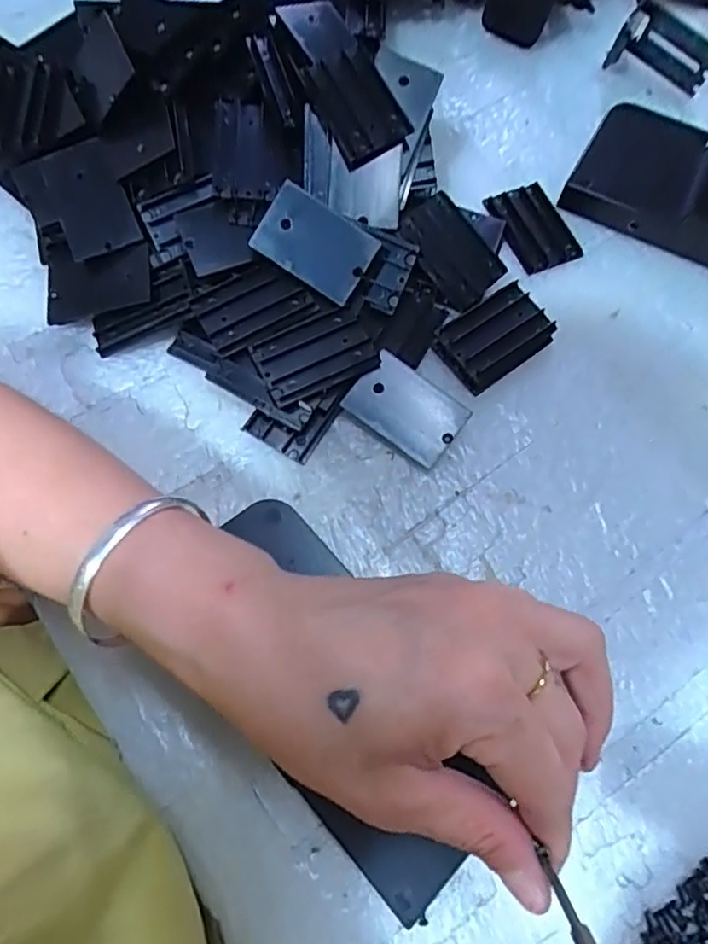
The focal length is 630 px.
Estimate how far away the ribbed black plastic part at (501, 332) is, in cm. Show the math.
Opposite edges: (449, 368), (537, 305)
True span ≈ 5.6 cm
Span in the image = √((537 - 449)² + (368 - 305)²) = 108 px
Distance = focal length × true span / span in the image = 630 × 5.6 / 108 = 32.7 cm
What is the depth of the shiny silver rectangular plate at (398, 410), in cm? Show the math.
Opposite edges: (359, 379), (451, 443)
True span ≈ 5.5 cm
Span in the image = √((451 - 359)² + (443 - 379)²) = 112 px
Distance = focal length × true span / span in the image = 630 × 5.5 / 112 = 30.9 cm
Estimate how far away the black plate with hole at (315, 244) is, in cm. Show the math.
Opposite edges: (266, 212), (363, 275)
True span ≈ 5.6 cm
Span in the image = √((363 - 266)² + (275 - 212)²) = 116 px
Distance = focal length × true span / span in the image = 630 × 5.6 / 116 = 30.4 cm
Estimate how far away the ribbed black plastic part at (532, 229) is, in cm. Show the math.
Opposite edges: (504, 191), (555, 267)
True span ≈ 5.1 cm
Span in the image = √((555 - 504)² + (267 - 191)²) = 92 px
Distance = focal length × true span / span in the image = 630 × 5.1 / 92 = 34.9 cm
